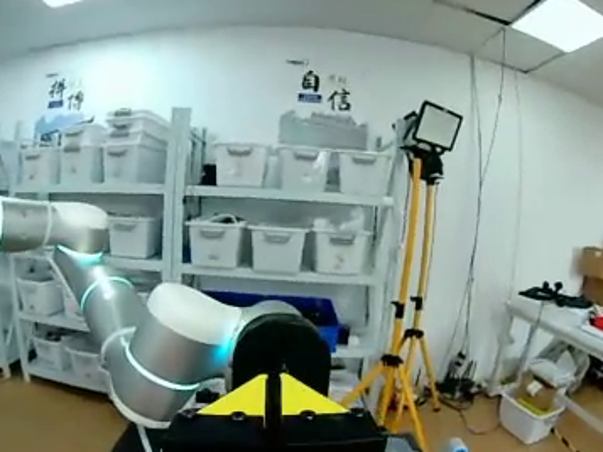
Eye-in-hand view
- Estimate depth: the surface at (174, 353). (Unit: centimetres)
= 33.9
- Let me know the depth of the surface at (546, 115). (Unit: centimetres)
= 248.3
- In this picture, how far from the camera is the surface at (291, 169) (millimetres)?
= 1853
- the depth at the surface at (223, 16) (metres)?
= 2.161
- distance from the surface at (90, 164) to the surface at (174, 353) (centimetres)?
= 185.2
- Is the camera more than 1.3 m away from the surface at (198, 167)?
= Yes.
